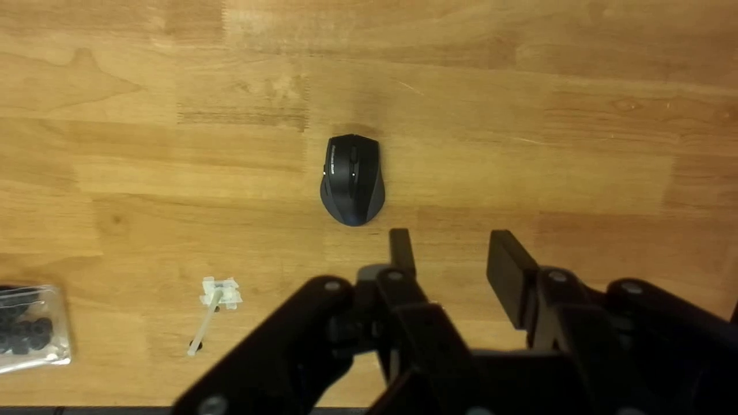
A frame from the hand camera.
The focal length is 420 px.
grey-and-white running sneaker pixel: No grey-and-white running sneaker in view.
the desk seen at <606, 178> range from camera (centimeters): 49.1
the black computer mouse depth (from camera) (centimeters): 45.0
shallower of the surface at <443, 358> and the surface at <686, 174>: surface at <443, 358>
